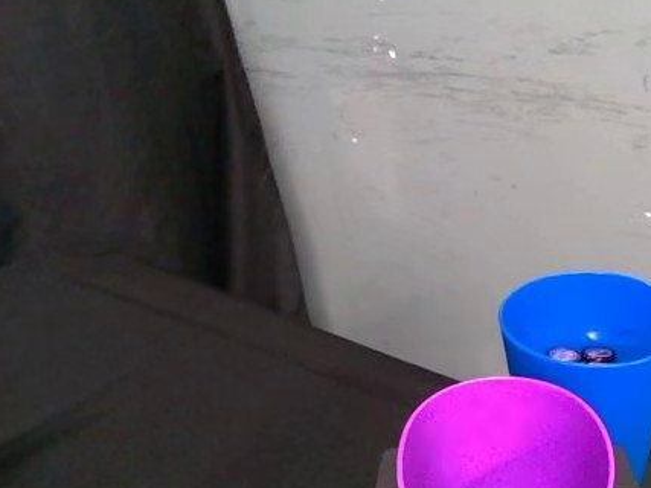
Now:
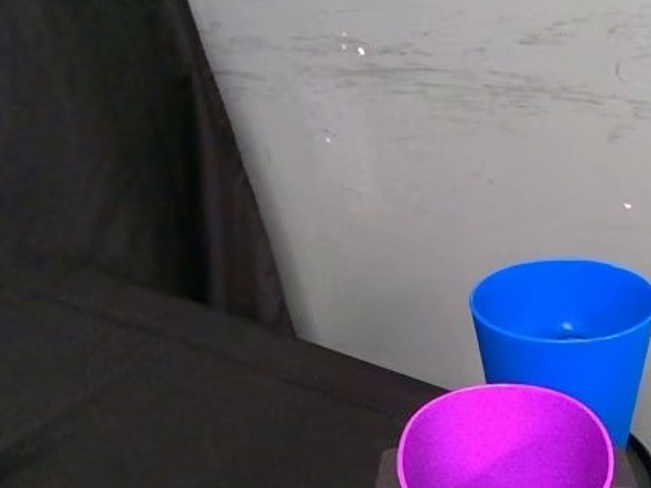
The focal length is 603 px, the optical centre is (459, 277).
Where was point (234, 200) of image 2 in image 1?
[258, 195]
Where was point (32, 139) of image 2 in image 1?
[70, 128]
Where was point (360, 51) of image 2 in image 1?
[391, 54]
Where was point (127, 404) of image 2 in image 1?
[157, 387]
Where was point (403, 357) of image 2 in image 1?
[417, 356]
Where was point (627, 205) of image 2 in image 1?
[647, 213]
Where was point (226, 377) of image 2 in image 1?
[253, 365]
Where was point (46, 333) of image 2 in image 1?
[78, 315]
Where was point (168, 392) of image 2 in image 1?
[197, 377]
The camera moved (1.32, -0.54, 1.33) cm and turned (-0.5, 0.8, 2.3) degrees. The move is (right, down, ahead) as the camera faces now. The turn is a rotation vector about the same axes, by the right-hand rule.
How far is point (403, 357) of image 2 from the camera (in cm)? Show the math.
Same point in image 1: (417, 356)
Lens distortion: small
Without the rotation = (417, 356) rotated by (0.5, -0.8, -2.3) degrees = (412, 353)
Shift in x = 412 - 403 = 9 px, too small to triangulate
Depth: about 91.7 cm
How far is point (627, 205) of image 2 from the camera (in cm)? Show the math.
Same point in image 1: (647, 213)
Lens distortion: small
Without the rotation = (647, 213) rotated by (0.5, -0.8, -2.3) degrees = (635, 201)
Shift in x = 635 - 627 = 8 px, too small to triangulate
Depth: about 58.6 cm
